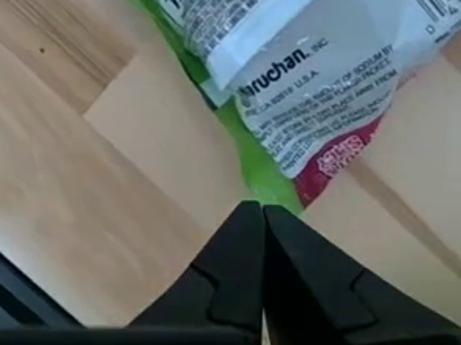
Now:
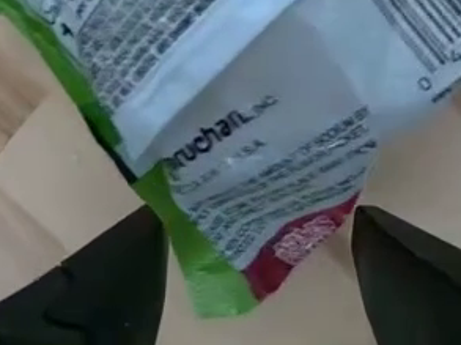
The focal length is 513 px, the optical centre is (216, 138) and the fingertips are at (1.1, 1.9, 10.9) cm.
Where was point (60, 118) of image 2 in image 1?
[144, 72]
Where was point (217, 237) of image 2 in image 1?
[277, 149]
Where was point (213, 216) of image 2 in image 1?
[275, 134]
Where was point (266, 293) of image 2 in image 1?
[310, 200]
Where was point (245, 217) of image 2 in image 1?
[299, 135]
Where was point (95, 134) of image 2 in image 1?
[187, 74]
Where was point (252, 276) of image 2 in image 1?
[300, 184]
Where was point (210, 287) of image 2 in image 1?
[266, 197]
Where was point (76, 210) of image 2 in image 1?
[154, 146]
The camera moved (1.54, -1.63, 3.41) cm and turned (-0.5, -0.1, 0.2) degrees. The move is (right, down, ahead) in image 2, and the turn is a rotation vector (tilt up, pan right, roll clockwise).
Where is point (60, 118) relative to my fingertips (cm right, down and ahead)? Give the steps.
In image 1: (144, 72)
Lens distortion: small
Corrected for the turn = (144, 72) rotated by (0.5, 0.1, -0.2) degrees = (145, 68)
Disparity in x = 145 - 60 = 85 px
Pixels from centre = 145 - 216 = -71 px
Depth = (focal length · move right - pixels from centre · move ahead) / disparity = (513 · 1.54 - (-71) · 3.41) / 85 = (790.02 - (-242.11)) / 85 = 1032.13 / 85 = 12.1 cm
Right of the camera = (x - centre x) · depth / focal length = (60 - 216) · 12.1 / 513 = -3.7 cm
Down from the camera = (y - centre y) · depth / focal length = (118 - 138) · 12.1 / 513 = -0.5 cm
Offset = (right, down, depth) - fingertips = (-3.7, -0.5, 12.1) - (1.1, 1.9, 10.9) = (-4.8, -2.4, 1.2) cm
If I closed now, would that point be between the fingertips? no
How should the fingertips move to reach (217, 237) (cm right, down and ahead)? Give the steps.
In image 1: (277, 149)
Lens distortion: small
Corrected for the turn = (277, 149) rotated by (0.5, 0.1, -0.2) degrees = (278, 144)
Disparity in y = 144 - 237 = -93 px
Pixels from centre = 144 - 138 = 6 px
Depth = (focal length · move down - pixels from centre · move ahead) / disparity = (513 · (-1.63) - 6 · 3.41) / (-93) = (-836.19 - 20.46) / (-93) = -856.65 / (-93) = 9.2 cm
Right of the camera = (x - centre x) · depth / focal length = (217 - 216) · 9.2 / 513 = 0.0 cm
Down from the camera = (y - centre y) · depth / focal length = (237 - 138) · 9.2 / 513 = 1.8 cm
Offset = (right, down, depth) - fingertips = (0.0, 1.8, 9.2) - (1.1, 1.9, 10.9) = (-1.1, -0.1, -1.7) cm
If I closed now, would that point be between the fingertips? yes
